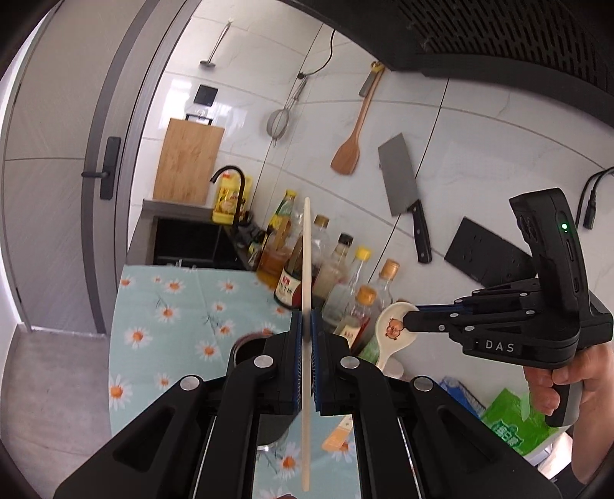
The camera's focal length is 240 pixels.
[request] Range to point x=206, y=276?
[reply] 623 millimetres
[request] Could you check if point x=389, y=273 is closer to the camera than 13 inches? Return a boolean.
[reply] false
